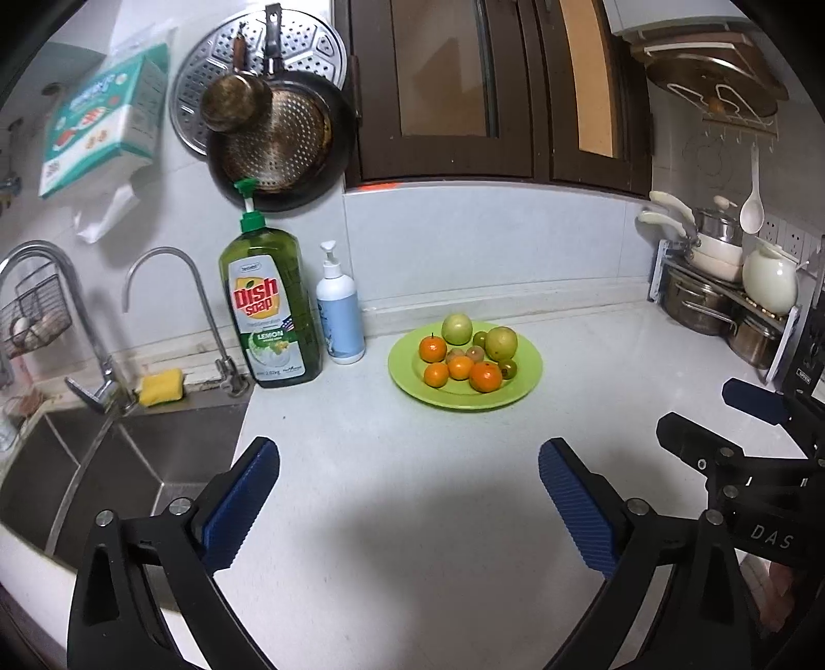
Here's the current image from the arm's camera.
[request] The green dish soap bottle at (268, 315) and the white-blue pump bottle at (338, 315): distance? I need it in inches. A rough figure will do. Number only.
[reply] 4
[request] The lime green plate at (526, 384) and the yellow sponge at (161, 387): distance? I need it in inches. A rough figure will do. Number only.
[reply] 24
[request] Give me the width of the white-blue pump bottle at (338, 315), please. I need it in inches. A rough figure will do. Number only.
[reply] 2
